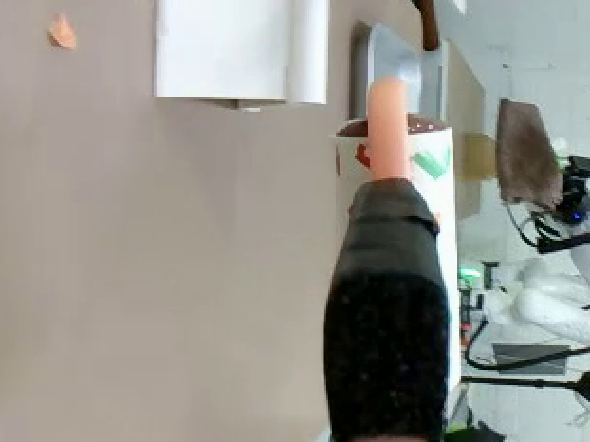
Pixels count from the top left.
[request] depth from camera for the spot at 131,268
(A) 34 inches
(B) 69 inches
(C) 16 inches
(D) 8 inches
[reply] C
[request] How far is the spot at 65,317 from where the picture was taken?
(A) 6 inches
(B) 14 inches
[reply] B
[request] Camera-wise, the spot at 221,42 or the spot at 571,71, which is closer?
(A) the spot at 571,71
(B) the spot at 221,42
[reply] B
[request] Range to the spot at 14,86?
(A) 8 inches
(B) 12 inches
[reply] B
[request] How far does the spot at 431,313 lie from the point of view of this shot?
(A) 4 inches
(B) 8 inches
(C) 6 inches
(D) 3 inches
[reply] A
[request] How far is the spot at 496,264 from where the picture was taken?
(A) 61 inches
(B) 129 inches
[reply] B
